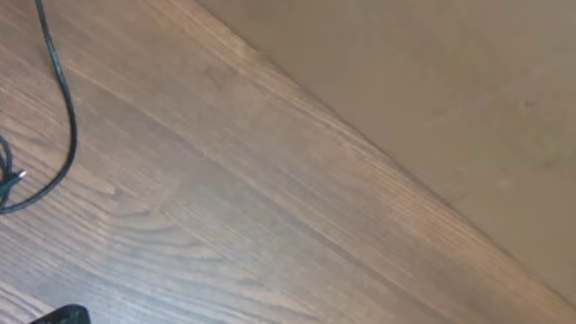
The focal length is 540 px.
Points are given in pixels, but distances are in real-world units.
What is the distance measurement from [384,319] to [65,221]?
15.13 inches

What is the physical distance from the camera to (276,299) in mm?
619

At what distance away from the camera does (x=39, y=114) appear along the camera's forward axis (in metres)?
0.562

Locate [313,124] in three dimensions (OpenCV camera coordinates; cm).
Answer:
(3.5, -5.0, 72.2)

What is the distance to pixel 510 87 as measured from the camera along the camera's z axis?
588 mm

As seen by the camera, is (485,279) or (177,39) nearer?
(177,39)

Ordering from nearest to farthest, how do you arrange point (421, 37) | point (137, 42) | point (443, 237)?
1. point (421, 37)
2. point (137, 42)
3. point (443, 237)

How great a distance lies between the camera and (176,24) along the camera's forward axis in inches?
26.30

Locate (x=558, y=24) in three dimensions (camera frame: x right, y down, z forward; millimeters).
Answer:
(268, -137, 502)

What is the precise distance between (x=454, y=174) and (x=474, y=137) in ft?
0.287

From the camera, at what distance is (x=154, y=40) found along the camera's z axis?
25.48 inches

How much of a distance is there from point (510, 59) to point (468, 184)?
0.782 feet

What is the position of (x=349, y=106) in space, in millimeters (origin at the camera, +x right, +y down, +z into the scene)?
(85, -75, 727)

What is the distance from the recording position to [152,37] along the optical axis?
64.7cm

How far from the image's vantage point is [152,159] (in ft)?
1.974

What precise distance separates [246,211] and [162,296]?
13.1 centimetres

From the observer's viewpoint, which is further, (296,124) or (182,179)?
(296,124)

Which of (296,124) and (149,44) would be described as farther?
(296,124)

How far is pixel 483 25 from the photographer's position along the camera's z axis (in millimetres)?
542

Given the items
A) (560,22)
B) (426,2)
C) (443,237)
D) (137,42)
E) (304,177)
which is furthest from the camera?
(443,237)

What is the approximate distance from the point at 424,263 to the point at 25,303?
1.568 ft

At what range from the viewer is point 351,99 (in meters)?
0.714

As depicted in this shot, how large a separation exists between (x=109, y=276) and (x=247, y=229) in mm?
153
